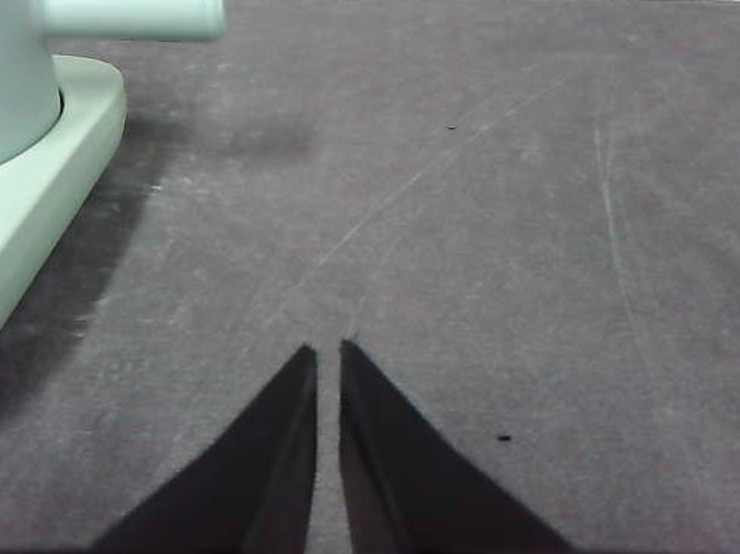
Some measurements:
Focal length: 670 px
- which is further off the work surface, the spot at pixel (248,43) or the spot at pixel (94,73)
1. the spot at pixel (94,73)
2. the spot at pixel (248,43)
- 1
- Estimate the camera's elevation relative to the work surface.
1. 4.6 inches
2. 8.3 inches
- 2
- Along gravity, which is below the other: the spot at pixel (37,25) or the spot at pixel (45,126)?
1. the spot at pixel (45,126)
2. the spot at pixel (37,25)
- 1
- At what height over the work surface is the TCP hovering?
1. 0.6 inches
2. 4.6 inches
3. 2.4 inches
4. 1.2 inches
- 2
